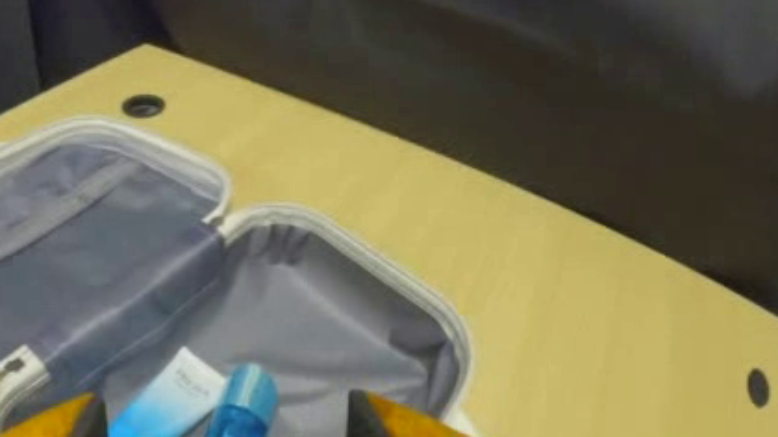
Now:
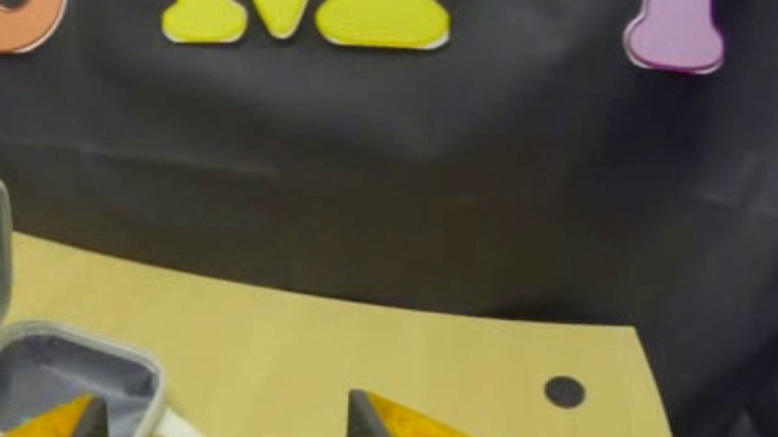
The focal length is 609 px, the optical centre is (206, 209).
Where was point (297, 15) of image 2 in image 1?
out of view
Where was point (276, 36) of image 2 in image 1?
out of view
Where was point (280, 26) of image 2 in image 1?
out of view
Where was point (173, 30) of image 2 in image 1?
out of view
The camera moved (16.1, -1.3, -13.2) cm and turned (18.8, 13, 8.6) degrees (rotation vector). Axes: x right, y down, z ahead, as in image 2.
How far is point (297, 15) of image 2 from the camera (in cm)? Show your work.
In image 1: out of view, so can't triangulate
Estimated depth: about 70.4 cm
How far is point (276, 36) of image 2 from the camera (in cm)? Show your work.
In image 1: out of view, so can't triangulate
Estimated depth: about 72.5 cm
